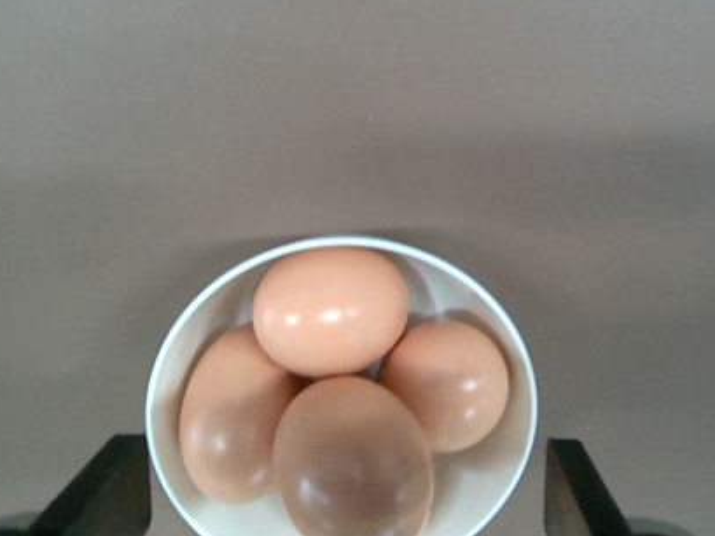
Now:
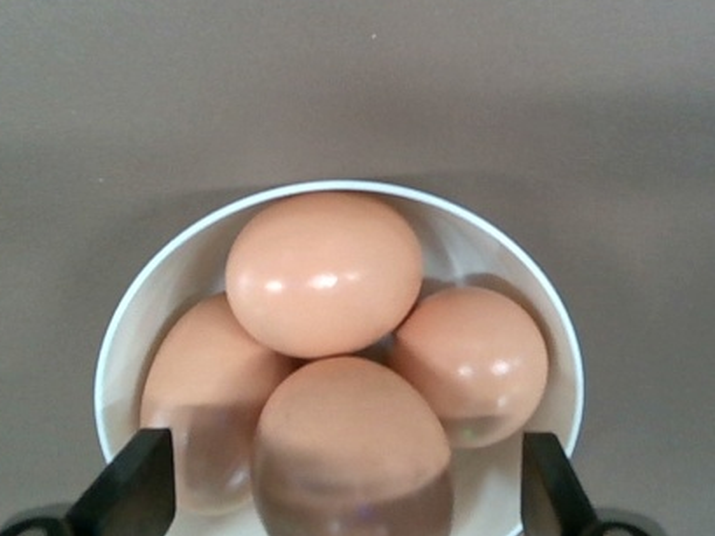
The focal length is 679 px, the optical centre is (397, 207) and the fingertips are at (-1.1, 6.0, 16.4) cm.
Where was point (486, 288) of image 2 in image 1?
[461, 322]
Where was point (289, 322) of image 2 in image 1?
[302, 349]
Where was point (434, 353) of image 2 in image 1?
[417, 374]
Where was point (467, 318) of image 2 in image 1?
[444, 347]
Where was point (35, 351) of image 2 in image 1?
[87, 374]
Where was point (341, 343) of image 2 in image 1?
[343, 365]
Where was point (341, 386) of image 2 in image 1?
[344, 400]
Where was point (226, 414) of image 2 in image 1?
[250, 423]
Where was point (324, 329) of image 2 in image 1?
[330, 354]
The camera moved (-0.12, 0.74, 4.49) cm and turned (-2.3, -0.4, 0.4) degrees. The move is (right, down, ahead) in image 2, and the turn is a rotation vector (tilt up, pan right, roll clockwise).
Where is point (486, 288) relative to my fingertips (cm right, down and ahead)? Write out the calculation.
Match in image 1: (461, 322)
Lens distortion: small
Corrected for the turn = (461, 322) rotated by (2.3, 0.4, -0.4) degrees = (466, 294)
Disparity in x = 466 − 486 = -20 px
Pixels from centre = 466 − 397 = 69 px
Depth = (focal length × move right − pixels from centre × move ahead) / disparity = (679 × (-0.12) − 69 × 4.49) / (-20) = (-81.48 − 309.81) / (-20) = -391.29 / (-20) = 19.6 cm
Right of the camera = (x − centre x) × depth / focal length = (486 − 397) × 19.6 / 679 = 2.6 cm
Down from the camera = (y − centre y) × depth / focal length = (288 − 207) × 19.6 / 679 = 2.3 cm
Offset = (right, down, depth) − fingertips = (2.6, 2.3, 19.6) − (-1.1, 6.0, 16.4) = (3.7, -3.7, 3.2) cm
Between the fingers? no
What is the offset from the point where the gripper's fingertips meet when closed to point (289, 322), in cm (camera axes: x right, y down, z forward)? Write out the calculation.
Match in image 1: (302, 349)
Lens distortion: small
Corrected for the turn = (302, 349) rotated by (2.3, 0.4, -0.4) degrees = (308, 321)
Disparity in x = 308 − 289 = 19 px
Pixels from centre = 308 − 397 = -89 px
Depth = (focal length × move right − pixels from centre × move ahead) / disparity = (679 × (-0.12) − (-89) × 4.49) / 19 = (-81.48 − (-399.61)) / 19 = 318.13 / 19 = 16.7 cm
Right of the camera = (x − centre x) × depth / focal length = (289 − 397) × 16.7 / 679 = -2.7 cm
Down from the camera = (y − centre y) × depth / focal length = (322 − 207) × 16.7 / 679 = 2.8 cm
Offset = (right, down, depth) − fingertips = (-2.7, 2.8, 16.7) − (-1.1, 6.0, 16.4) = (-1.6, -3.2, 0.3) cm
Between the fingers? no
